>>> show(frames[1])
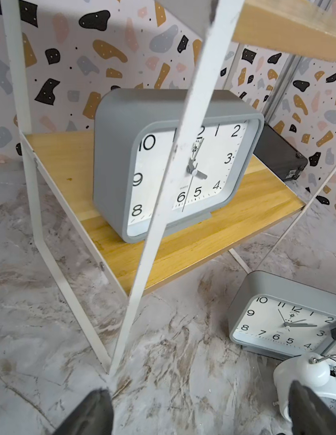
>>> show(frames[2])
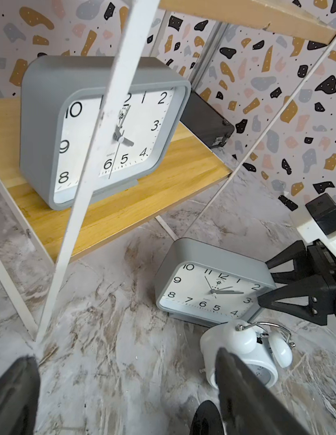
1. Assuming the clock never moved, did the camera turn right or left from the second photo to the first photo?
Left
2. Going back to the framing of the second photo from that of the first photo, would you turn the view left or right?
Right
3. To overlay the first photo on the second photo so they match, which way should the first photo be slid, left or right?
Left
